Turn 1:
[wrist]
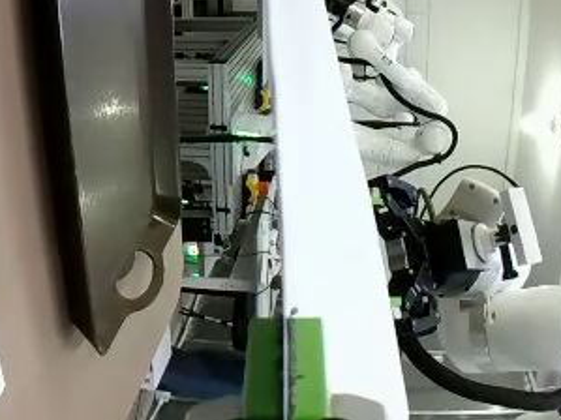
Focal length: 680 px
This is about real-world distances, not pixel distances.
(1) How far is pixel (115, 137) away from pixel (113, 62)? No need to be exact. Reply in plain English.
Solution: The straight-line distance between pixel (115, 137) and pixel (113, 62) is 0.07 metres.
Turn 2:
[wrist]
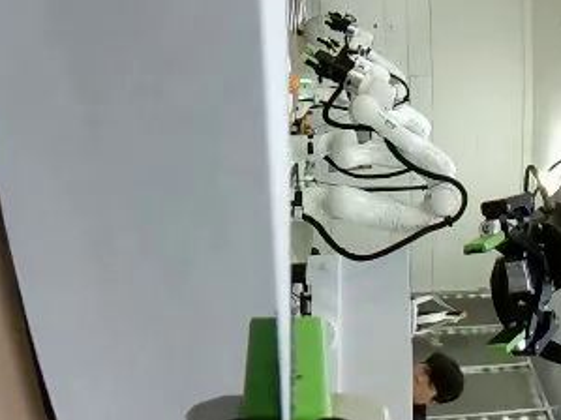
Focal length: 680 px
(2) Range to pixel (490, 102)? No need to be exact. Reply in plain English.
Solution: Pixel (490, 102) lies at roughly 5.08 metres from the camera.
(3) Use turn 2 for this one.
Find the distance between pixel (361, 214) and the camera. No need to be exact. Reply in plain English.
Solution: The distance from the camera to pixel (361, 214) comes out to 2.22 metres.
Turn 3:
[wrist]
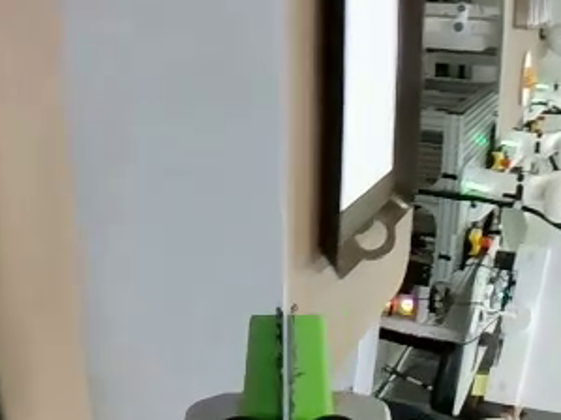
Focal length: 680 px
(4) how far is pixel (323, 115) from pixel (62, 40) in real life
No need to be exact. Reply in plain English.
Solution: A string stretched from pixel (62, 40) to pixel (323, 115) would measure 0.36 metres.
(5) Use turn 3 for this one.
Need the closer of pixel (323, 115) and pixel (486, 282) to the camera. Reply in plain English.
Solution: Of the two, pixel (323, 115) and pixel (486, 282), the one nearest the camera is pixel (323, 115).
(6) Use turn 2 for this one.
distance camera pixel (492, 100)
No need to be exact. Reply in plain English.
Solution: Measured from the camera, pixel (492, 100) is 5.08 metres away.
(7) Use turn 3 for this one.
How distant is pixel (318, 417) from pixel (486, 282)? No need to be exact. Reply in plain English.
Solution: Pixel (486, 282) and pixel (318, 417) are 2.48 metres apart.
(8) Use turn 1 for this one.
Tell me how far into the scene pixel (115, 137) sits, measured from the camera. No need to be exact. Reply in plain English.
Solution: By my estimate, pixel (115, 137) is 0.62 metres from the camera.
